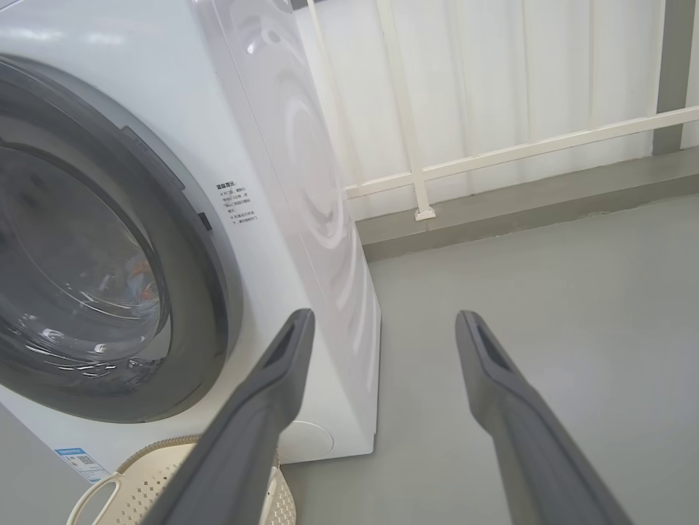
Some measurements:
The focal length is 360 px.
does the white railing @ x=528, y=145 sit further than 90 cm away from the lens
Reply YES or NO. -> YES
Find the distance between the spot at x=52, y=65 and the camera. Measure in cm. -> approximately 35.9 cm
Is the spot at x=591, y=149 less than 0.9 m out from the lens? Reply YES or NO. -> NO
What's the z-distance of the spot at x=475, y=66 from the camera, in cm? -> approximately 119.9 cm
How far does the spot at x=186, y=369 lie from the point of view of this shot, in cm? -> approximately 46.6 cm
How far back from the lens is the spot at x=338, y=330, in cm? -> approximately 54.6 cm
